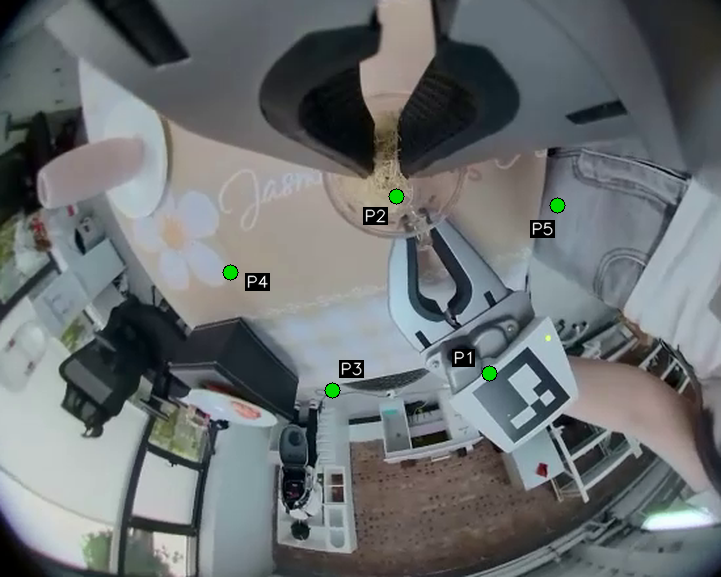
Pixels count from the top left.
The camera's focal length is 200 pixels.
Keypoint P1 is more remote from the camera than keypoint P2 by 0.032 m.
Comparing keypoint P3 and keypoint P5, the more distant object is keypoint P3.
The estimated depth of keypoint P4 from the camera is 0.252 m.
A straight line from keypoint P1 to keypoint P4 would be 0.313 m long.
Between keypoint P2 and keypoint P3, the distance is 2.525 m.
